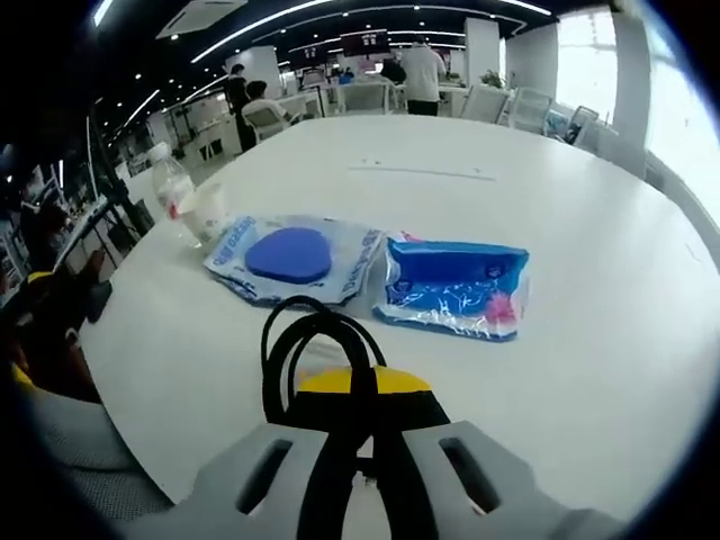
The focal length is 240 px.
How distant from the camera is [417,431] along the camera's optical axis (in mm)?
61

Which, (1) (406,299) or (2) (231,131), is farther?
(2) (231,131)

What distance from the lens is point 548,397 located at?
12.6 centimetres

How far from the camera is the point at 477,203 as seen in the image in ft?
1.05

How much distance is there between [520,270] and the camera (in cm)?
17.8

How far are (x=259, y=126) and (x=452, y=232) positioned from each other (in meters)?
2.90

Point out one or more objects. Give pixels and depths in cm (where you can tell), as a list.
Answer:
- coiled black cable (318, 351)
- clear packet (293, 257)
- paper cup (209, 209): 25.3 cm
- clear water bottle (170, 189)
- blue packet (453, 288): 20.4 cm

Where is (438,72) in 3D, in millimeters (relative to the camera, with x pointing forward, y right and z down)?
(1858, 803, -2094)

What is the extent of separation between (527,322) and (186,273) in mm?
425

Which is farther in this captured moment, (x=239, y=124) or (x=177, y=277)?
(x=239, y=124)

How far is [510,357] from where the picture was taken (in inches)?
6.31

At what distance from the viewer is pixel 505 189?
0.35 meters

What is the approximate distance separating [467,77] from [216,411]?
5.78 m

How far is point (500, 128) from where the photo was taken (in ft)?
2.20

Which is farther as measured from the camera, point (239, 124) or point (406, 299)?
point (239, 124)

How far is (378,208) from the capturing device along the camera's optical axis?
1.079ft

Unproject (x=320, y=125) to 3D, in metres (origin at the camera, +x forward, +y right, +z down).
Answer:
(0.799, -0.171, -0.543)

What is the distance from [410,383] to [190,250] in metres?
0.39
